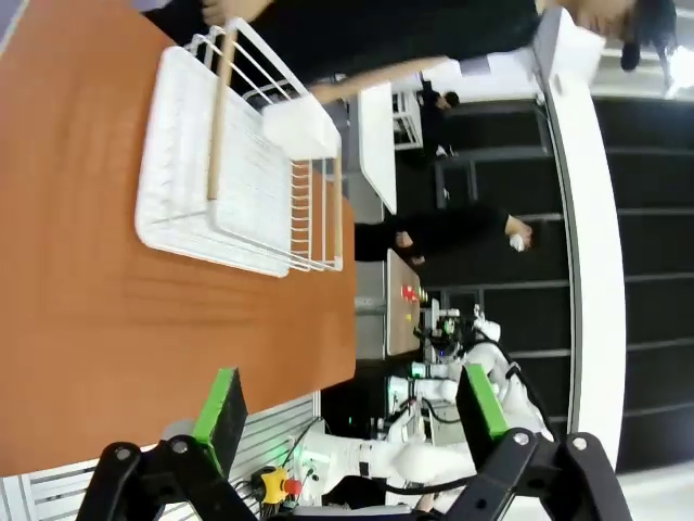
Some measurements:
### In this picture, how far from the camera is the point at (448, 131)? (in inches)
about 197.4 in

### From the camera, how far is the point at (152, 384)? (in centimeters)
about 45.9 cm

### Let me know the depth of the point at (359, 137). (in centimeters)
about 138.6 cm

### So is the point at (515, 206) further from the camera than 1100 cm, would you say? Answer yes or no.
no

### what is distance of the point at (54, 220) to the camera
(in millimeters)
about 334 mm

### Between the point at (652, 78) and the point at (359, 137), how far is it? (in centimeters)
about 500.3 cm

